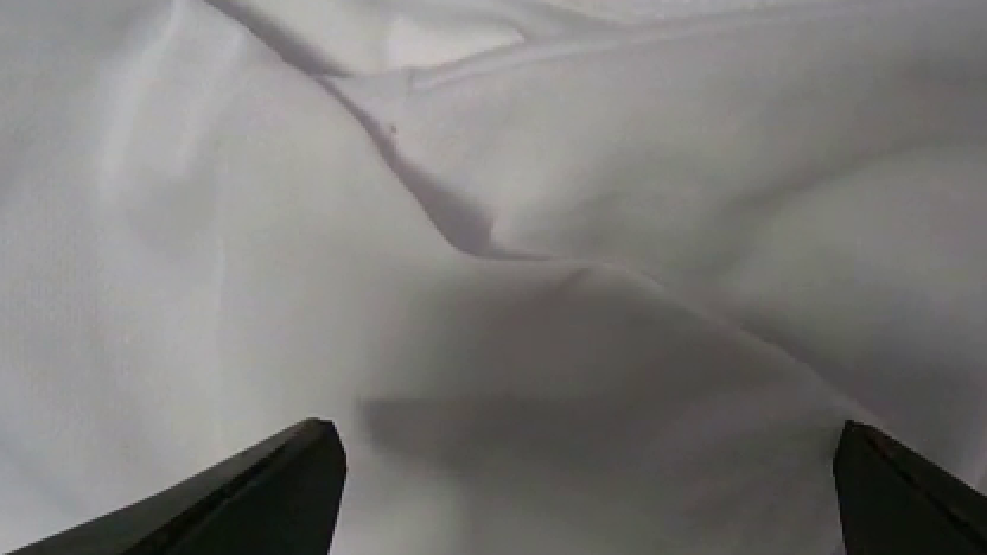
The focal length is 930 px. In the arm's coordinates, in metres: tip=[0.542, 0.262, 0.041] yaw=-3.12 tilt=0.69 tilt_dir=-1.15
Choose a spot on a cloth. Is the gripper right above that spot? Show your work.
Cloth: pixel (264, 134)
Spot straight below the gripper: (612, 417)
Offset right in the picture ≈ -0.070 m
Offset up in the picture ≈ 0.047 m
Picture right, in the arm's axes = (cos(yaw), sin(yaw)) = (cos(-3.12), sin(-3.12)) = (-1.000, -0.022)
Picture up, in the arm's axes = (-sin(yaw), cos(yaw)) = (0.022, -1.000)
Move = offset right · picture right + offset up · picture up = -0.070 · (-1.000, -0.022) + 0.047 · (0.022, -1.000) = (0.071, -0.045) m
Goal = tip + move = (0.542, 0.262) + (0.071, -0.045) = (0.613, 0.217) m
Distance to move = √(0.071² + (-0.045)²) = 0.084 m
Lined up (within 0.02 m)? 0.084 ≥ 0.02, so no
